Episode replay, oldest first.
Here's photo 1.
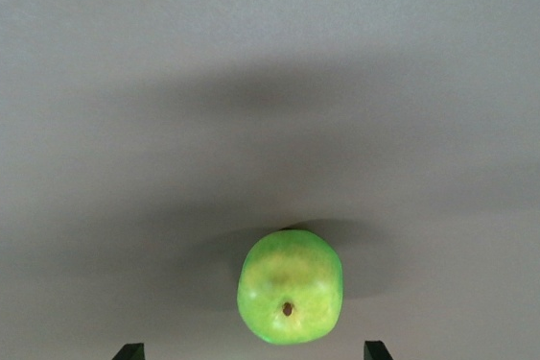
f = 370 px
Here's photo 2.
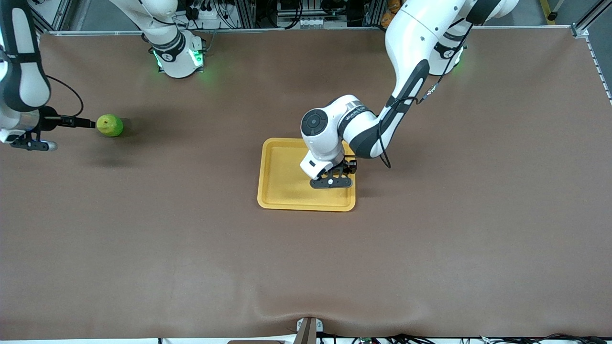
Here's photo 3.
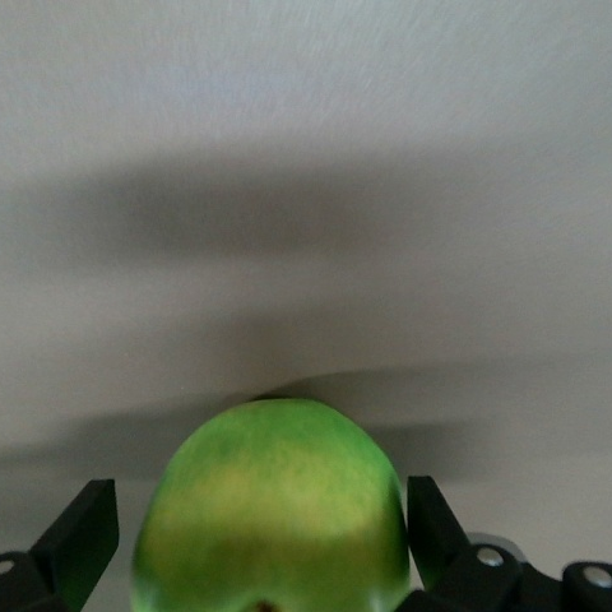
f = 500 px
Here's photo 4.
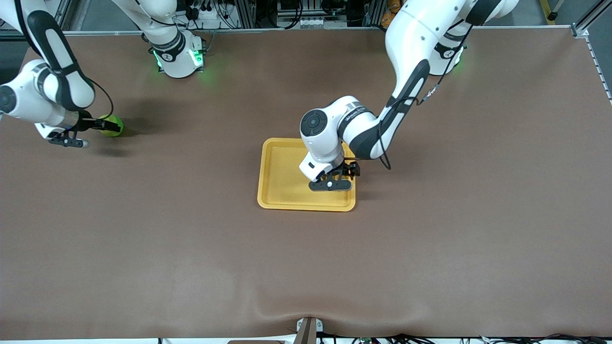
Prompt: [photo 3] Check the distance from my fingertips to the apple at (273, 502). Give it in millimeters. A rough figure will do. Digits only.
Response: 42

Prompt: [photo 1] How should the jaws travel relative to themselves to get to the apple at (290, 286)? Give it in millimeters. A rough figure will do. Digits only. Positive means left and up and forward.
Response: [-19, 0, 88]

